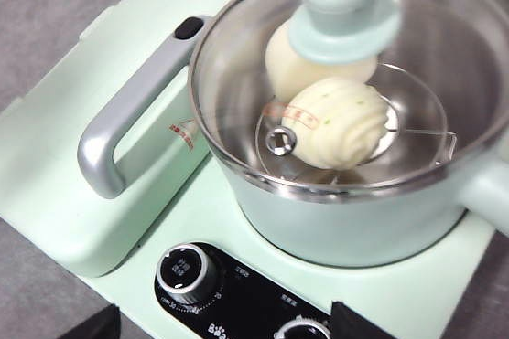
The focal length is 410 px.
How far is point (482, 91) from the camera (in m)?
0.204
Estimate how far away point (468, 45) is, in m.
0.212
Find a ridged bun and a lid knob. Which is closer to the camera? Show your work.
Ridged bun: pixel (336, 120), depth ~ 21.6 cm
Lid knob: pixel (340, 27), depth ~ 17.6 cm
Depths: 17.6 < 21.6
Answer: lid knob
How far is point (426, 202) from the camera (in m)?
0.182
